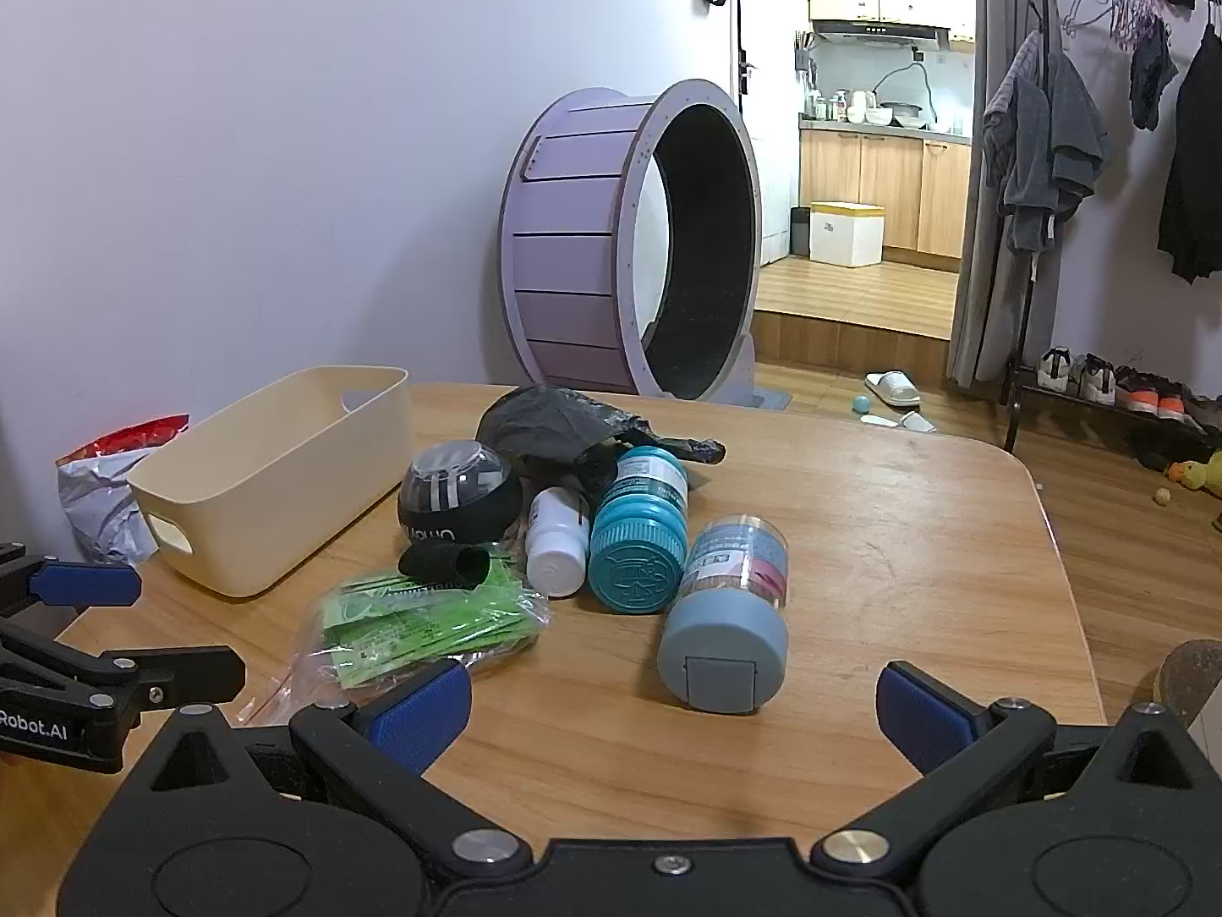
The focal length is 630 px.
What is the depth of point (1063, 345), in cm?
162.7
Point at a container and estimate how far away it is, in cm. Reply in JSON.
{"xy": [258, 485], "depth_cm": 28.6}
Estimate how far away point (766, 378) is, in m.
2.02
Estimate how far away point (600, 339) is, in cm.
115.9
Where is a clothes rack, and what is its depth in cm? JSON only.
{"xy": [1015, 374], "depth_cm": 159.9}
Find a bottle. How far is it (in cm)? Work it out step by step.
Pixel: (638, 546)
Opposite edges: (594, 523), (687, 536)
Size in the image = sqrt((687 - 594)^2 + (536 - 523)^2) = 94 px
Physical size ≈ 4.4 cm
Depth = focal length * physical size / size in the image = 630 * 4.4 / 94 = 29.5 cm
